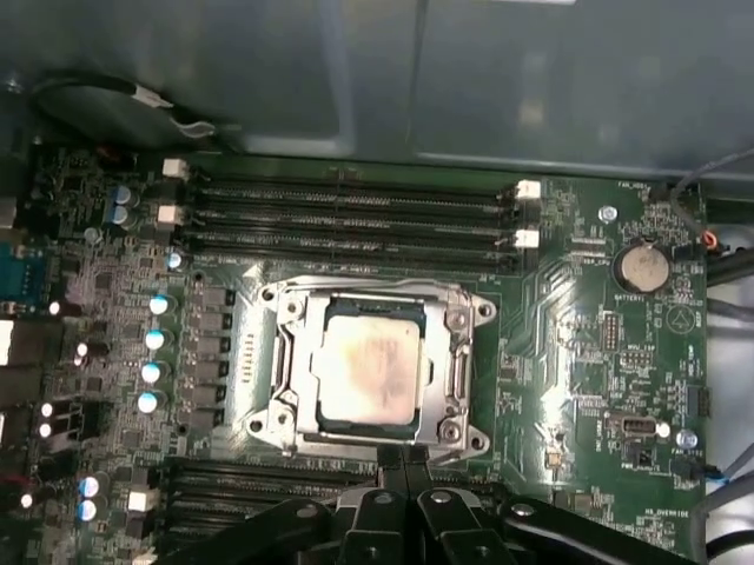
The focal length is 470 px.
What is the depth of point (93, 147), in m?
0.193
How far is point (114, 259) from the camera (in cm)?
20.7
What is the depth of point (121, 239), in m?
0.208
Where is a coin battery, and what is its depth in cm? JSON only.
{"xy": [642, 267], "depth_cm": 19.6}
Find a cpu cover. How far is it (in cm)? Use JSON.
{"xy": [456, 376], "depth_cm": 19.3}
